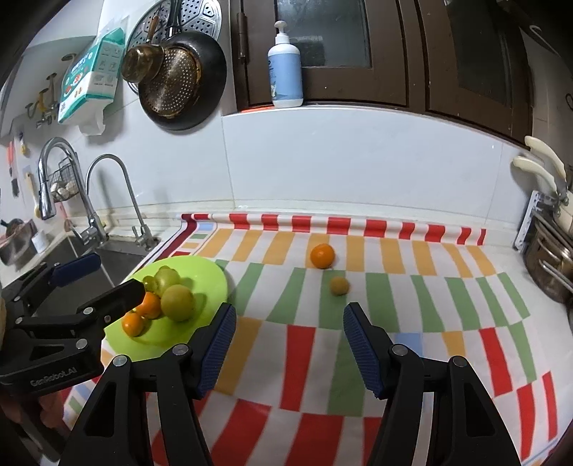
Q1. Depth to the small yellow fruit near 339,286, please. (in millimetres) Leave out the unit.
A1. 299

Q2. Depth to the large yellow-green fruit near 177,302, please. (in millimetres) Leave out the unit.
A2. 252

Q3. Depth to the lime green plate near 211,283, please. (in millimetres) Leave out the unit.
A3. 320

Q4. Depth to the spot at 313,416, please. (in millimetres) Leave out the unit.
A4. 170

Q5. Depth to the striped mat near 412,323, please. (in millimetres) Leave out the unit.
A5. 250

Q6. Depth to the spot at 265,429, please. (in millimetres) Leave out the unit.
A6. 159

